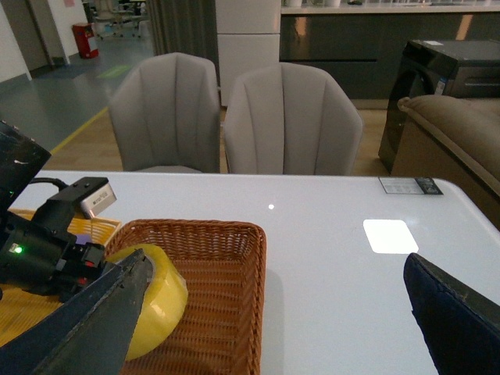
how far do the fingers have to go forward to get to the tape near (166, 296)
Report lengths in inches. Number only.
6.1
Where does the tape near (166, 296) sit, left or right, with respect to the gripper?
left
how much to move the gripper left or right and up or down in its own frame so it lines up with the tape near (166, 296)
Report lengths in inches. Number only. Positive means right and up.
[-3.9, -7.7]
